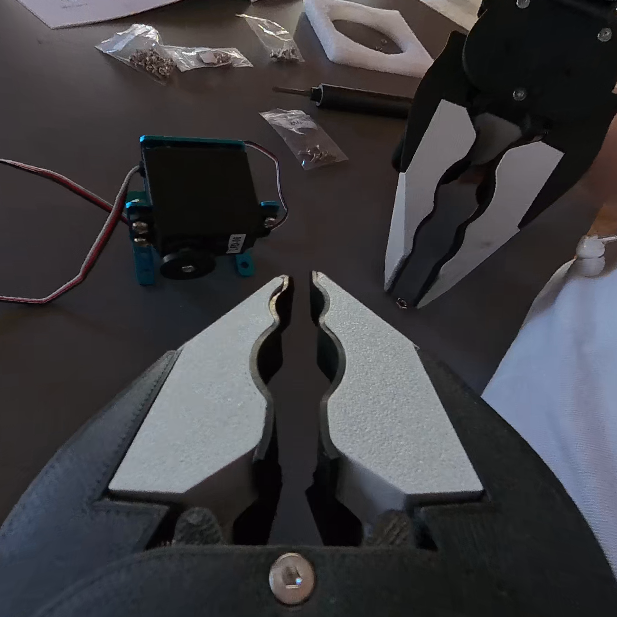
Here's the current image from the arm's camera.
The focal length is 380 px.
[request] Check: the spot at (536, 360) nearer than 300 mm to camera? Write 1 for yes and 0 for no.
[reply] 1
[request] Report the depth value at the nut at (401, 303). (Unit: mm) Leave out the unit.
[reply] 222
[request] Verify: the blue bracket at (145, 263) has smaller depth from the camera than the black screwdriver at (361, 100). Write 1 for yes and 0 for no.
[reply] 1
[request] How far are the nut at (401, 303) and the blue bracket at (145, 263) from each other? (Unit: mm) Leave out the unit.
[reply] 140
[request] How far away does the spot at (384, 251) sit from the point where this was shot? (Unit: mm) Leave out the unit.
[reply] 244
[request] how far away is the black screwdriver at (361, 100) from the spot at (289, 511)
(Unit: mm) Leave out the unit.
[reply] 307
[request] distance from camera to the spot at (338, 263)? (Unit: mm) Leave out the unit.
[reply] 227
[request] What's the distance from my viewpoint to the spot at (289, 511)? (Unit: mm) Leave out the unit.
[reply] 148
